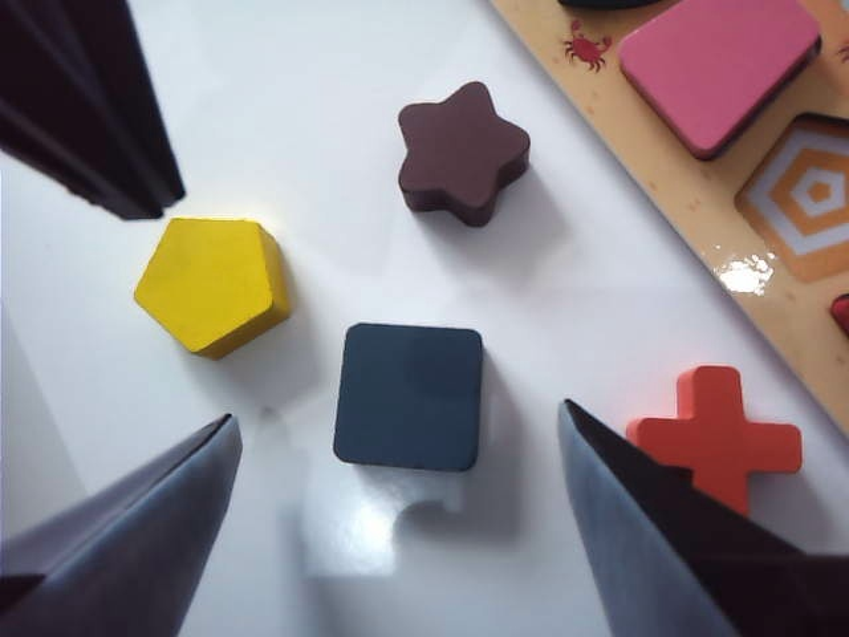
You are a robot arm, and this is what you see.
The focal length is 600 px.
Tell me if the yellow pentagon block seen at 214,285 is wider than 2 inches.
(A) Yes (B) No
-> (B) No
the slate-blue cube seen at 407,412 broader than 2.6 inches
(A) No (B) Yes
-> (A) No
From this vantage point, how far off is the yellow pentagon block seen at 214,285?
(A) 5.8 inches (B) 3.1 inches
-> (A) 5.8 inches
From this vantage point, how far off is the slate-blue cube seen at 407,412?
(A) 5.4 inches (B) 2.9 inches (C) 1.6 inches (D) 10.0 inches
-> (A) 5.4 inches
